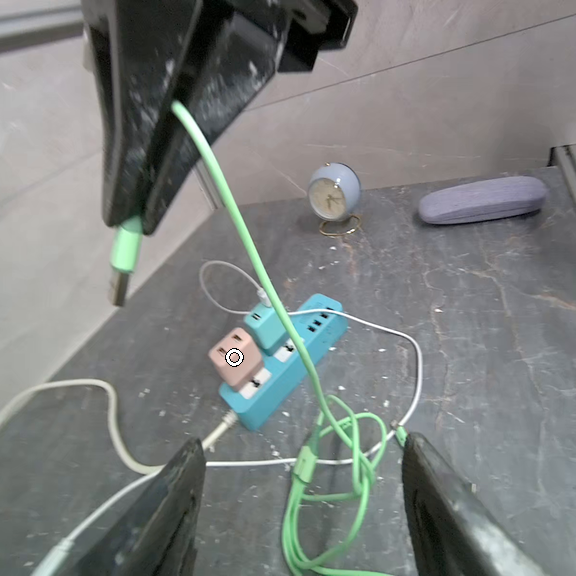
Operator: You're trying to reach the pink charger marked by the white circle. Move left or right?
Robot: Left, no doubt.
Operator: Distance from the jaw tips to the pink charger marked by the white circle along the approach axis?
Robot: Roughly 180 millimetres ahead of the tips.
